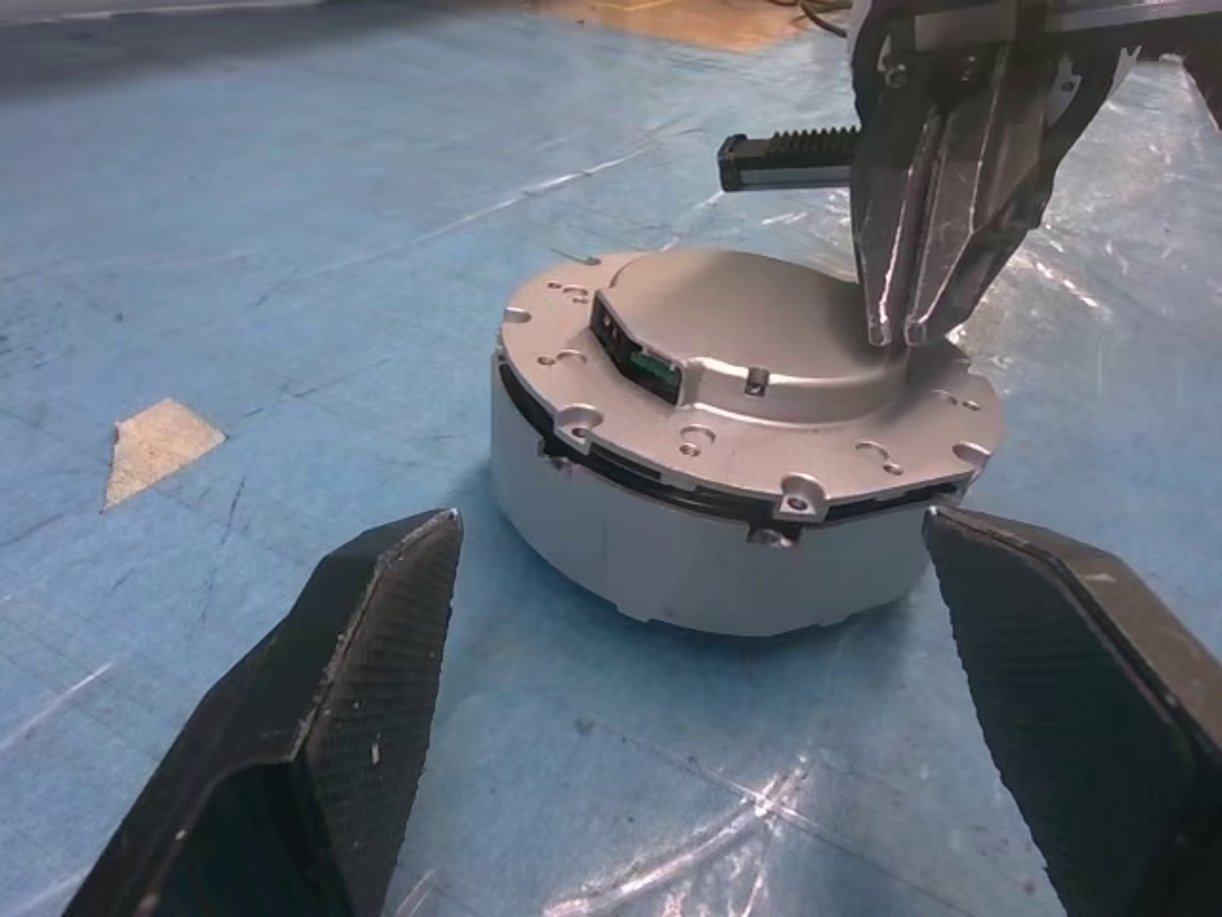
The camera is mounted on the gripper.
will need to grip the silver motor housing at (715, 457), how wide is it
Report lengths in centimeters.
Close to 8.2 cm.
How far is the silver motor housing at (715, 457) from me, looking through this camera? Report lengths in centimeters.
Roughly 11.7 cm from the viewpoint.
